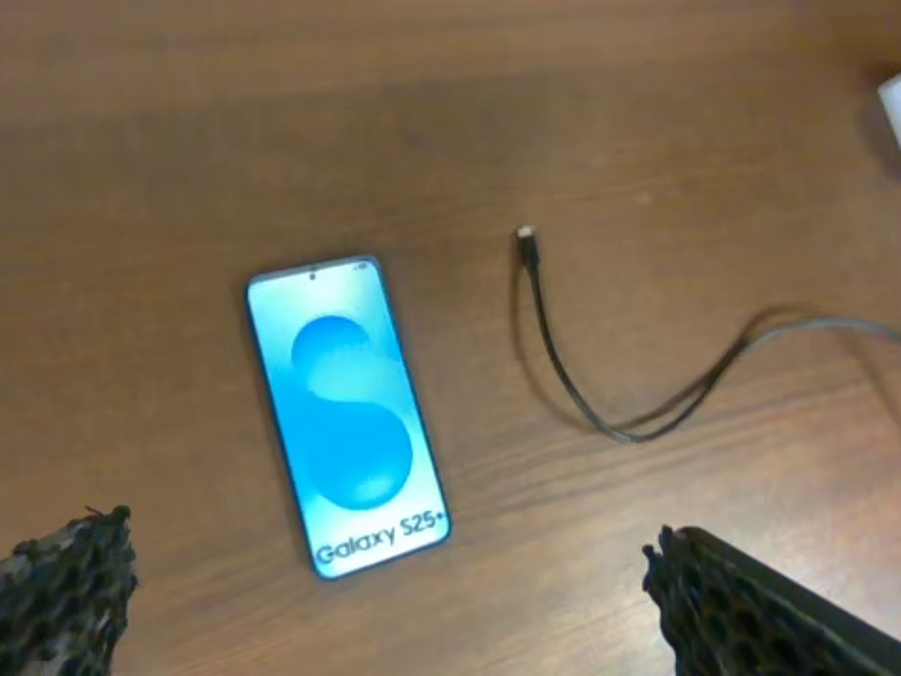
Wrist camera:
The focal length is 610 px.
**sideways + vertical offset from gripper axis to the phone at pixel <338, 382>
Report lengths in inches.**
Move 1.4 in left and 3.6 in down.

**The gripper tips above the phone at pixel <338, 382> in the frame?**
No.

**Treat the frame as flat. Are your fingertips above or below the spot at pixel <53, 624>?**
The fingertips appear above the spot at pixel <53, 624> in the frame.

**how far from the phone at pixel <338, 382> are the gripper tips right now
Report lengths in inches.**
About 9.1 in straight-line.

